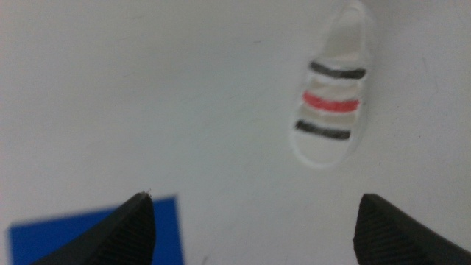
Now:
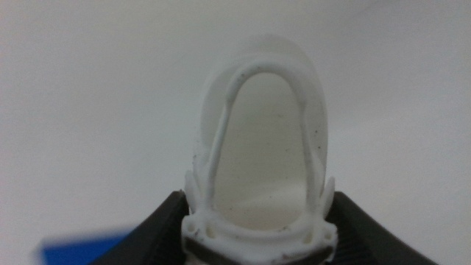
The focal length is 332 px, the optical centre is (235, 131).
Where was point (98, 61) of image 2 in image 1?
[36, 102]
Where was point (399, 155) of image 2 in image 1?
[240, 171]
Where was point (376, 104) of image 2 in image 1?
[225, 133]
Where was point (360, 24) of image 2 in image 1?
[215, 74]
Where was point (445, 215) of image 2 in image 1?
[271, 215]
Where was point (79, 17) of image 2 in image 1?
[23, 70]
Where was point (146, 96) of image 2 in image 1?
[69, 127]
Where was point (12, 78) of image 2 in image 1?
out of view
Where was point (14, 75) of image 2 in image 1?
out of view
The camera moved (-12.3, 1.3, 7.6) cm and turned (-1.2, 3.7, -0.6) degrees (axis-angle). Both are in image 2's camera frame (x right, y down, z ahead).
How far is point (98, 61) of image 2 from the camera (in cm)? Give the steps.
Same point in image 1: (36, 102)
Lens distortion: small
Corrected for the turn = (36, 102) rotated by (1.2, -3.7, 0.6) degrees = (6, 91)
Disparity in x = 6 - 98 = -92 px
Pixels from centre = 6 - 235 = -229 px
Depth = (focal length · move right - pixels from centre · move ahead) / disparity = (332 · (-12.3) - (-229) · 7.6) / (-92) = (-4083.6 - (-1740.4)) / (-92) = -2343.2 / (-92) = 25.5 cm
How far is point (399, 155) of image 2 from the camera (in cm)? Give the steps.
Same point in image 1: (240, 171)
Lens distortion: small
Corrected for the turn = (240, 171) rotated by (1.2, -3.7, 0.6) degrees = (218, 164)
Disparity in x = 218 - 399 = -181 px
Pixels from centre = 218 - 235 = -17 px
Depth = (focal length · move right - pixels from centre · move ahead) / disparity = (332 · (-12.3) - (-17) · 7.6) / (-181) = (-4083.6 - (-129.2)) / (-181) = -3954.4 / (-181) = 21.8 cm
